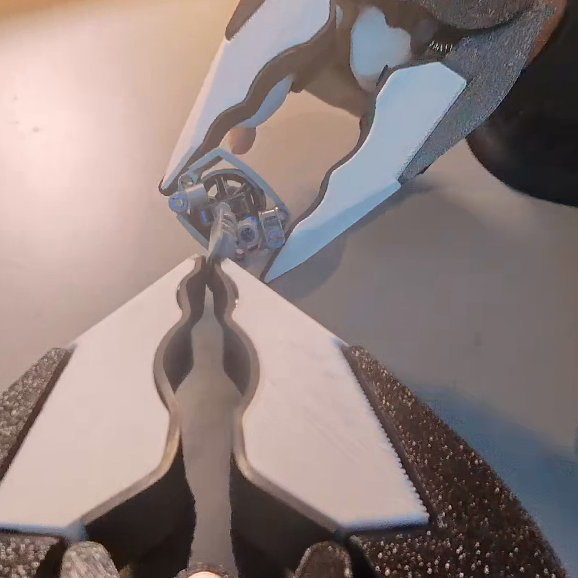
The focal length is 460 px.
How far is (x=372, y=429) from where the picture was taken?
0.265 ft

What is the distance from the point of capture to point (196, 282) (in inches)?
4.87

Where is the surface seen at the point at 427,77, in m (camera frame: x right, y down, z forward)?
(0.047, -0.075, 0.180)

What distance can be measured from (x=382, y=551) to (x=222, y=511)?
4.59 inches

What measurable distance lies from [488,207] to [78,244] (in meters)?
0.254

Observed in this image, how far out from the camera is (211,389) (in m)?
0.187

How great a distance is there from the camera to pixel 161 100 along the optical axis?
27.8 cm

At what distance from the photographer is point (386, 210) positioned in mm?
289

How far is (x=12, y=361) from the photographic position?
0.164 metres

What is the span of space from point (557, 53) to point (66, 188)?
0.831ft

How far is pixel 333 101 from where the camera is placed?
0.806ft

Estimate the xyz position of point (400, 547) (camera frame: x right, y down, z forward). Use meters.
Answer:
(0.014, 0.035, 0.063)

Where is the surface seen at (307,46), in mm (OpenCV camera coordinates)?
(5, -91, 183)

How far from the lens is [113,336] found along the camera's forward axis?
3.71 inches

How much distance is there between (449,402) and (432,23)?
15.6 cm

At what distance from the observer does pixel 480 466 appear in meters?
0.077
